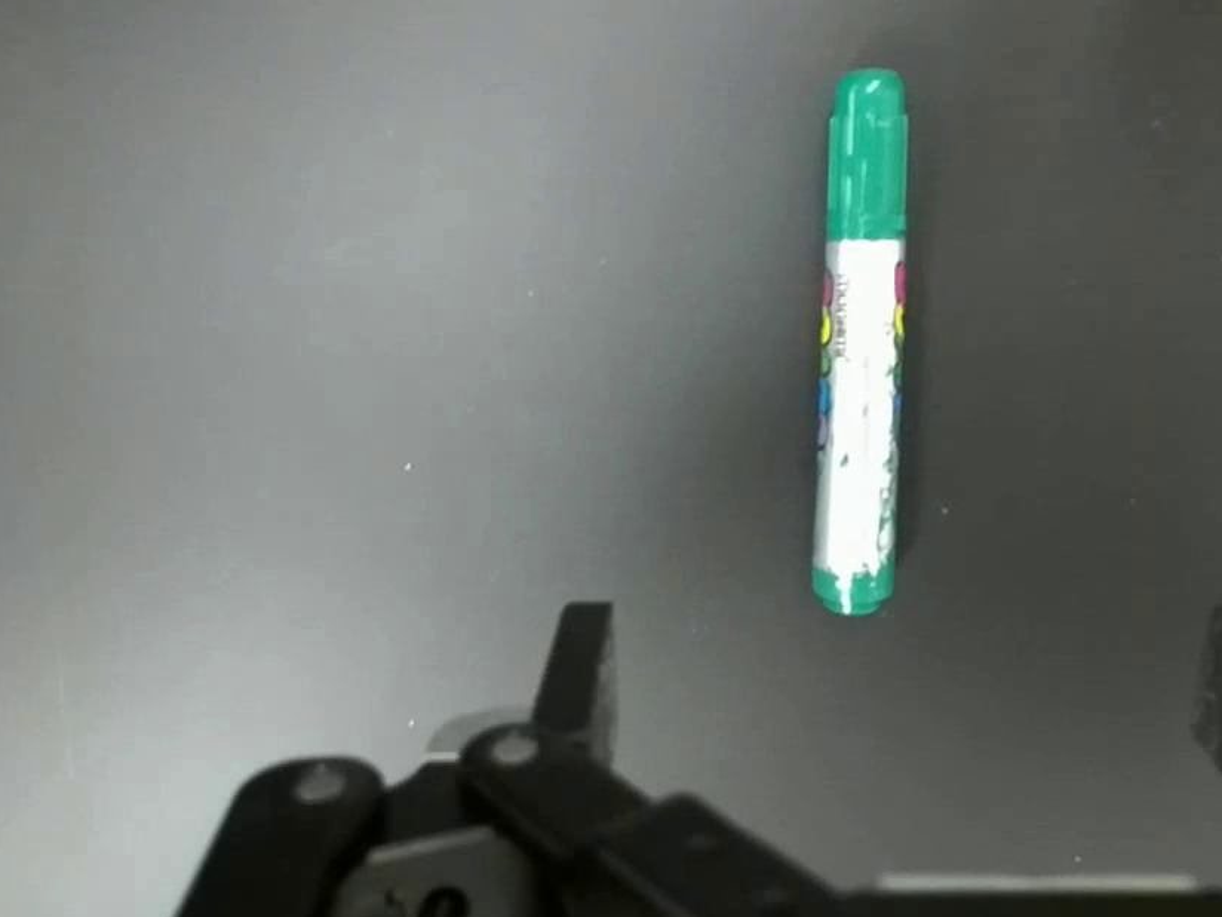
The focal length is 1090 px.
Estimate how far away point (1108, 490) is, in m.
0.27
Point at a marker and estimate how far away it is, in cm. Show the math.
Pixel: (860, 392)
Edges: (852, 616), (873, 70)
Size in pixels = √((873 − 852)² + (616 − 70)²) = 546 px
Real size ≈ 11.9 cm
Depth = focal length × real size ÷ size in pixels = 1090 × 11.9 ÷ 546 = 23.8 cm
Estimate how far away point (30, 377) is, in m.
0.26
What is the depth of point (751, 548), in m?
0.27
